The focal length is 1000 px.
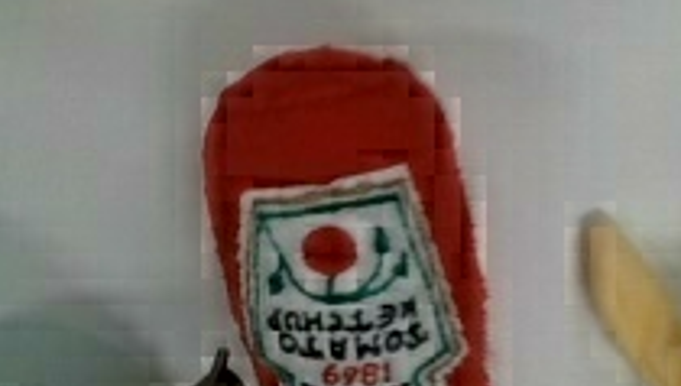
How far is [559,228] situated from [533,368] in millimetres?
41

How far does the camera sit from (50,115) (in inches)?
11.17

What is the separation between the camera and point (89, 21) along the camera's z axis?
28.5 cm

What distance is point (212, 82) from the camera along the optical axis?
0.288m

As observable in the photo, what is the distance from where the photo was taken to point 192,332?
28.3 cm

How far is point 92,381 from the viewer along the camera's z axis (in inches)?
10.98

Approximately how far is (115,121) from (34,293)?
0.054m

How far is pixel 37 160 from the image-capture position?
0.928 ft

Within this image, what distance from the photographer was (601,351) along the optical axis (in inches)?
11.45

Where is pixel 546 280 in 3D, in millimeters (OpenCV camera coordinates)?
(59, 25, 292)

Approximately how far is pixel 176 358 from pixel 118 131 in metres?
0.067

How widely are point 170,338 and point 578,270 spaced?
0.119 m

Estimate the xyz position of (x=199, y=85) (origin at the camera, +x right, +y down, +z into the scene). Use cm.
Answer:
(-4.1, -3.1, 28.7)

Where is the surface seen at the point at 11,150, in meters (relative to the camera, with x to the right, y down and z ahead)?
(-0.094, -0.012, 0.282)

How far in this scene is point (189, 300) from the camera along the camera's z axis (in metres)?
0.284

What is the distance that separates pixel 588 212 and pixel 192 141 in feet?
0.380

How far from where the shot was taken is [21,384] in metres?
0.277
